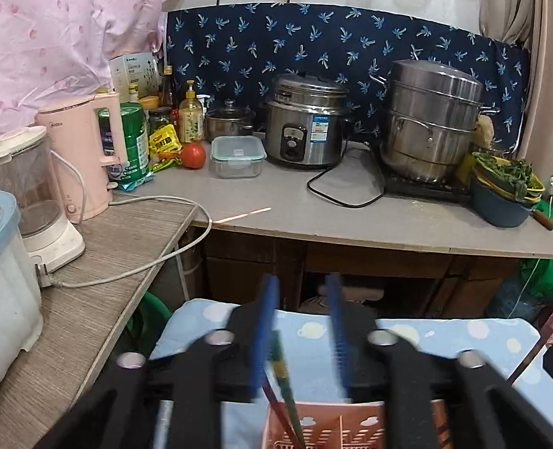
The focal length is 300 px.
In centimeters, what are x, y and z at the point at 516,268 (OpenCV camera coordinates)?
(78.9, 16.4, 74.1)

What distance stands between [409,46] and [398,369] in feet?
3.668

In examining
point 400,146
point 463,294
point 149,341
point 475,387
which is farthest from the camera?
point 463,294

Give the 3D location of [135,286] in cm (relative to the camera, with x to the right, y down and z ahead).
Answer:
(-22.0, 9.8, 41.9)

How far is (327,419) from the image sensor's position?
22.7 centimetres

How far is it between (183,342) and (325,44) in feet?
3.273

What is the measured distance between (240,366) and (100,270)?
18.11 inches

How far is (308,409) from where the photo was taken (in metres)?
0.217

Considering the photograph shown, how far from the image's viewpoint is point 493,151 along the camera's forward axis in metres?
0.753

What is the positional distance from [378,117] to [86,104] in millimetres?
995

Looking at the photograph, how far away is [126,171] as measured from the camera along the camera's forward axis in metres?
0.682

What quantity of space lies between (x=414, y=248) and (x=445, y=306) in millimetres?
465

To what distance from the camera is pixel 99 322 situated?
35.0 cm

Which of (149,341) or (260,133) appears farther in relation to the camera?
(260,133)

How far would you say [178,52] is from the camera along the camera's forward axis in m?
0.989

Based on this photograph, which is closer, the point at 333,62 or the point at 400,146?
the point at 400,146

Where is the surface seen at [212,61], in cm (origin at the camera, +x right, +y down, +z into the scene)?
(-26.1, -62.2, 100.5)

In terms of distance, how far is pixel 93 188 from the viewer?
0.542 meters

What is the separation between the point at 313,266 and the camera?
792mm

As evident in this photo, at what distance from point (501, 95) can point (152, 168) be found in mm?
1248

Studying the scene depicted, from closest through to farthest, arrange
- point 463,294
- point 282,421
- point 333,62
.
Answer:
1. point 282,421
2. point 463,294
3. point 333,62

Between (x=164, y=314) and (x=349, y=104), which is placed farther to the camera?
(x=349, y=104)

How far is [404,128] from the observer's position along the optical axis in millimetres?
707
